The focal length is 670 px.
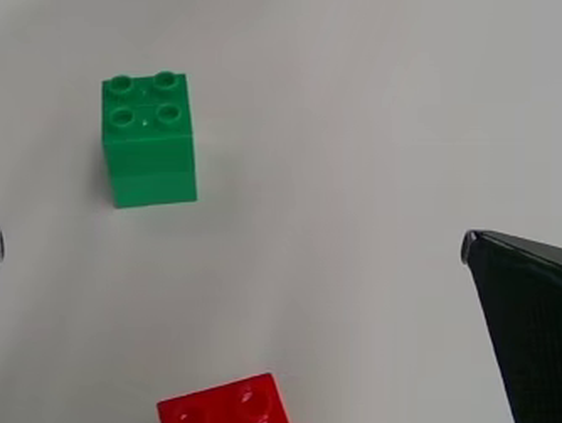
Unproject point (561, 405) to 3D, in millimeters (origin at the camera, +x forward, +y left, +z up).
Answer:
(82, -32, -22)

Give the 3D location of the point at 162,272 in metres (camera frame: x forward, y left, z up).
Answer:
(0.231, 0.042, -0.021)

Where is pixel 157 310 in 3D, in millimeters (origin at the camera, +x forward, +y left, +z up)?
(221, 42, -33)

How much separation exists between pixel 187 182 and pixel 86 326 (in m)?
0.061

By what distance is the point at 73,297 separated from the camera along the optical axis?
0.222 m

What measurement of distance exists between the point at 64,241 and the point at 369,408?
0.119 meters

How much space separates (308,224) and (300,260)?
0.052ft

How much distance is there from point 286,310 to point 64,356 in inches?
2.90

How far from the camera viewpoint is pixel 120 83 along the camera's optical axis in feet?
0.744

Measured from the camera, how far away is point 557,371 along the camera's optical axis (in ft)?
0.269

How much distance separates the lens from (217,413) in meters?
0.164

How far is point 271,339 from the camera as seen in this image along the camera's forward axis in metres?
0.216

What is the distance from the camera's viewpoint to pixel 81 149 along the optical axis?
0.861 ft

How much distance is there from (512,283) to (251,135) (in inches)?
7.36

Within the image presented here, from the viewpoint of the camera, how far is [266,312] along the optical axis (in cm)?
22.3

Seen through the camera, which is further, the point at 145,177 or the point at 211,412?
the point at 145,177

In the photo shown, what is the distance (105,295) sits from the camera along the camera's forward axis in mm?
223

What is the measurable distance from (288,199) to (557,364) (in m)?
0.175

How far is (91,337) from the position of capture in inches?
8.38

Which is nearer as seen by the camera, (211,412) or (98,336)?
(211,412)
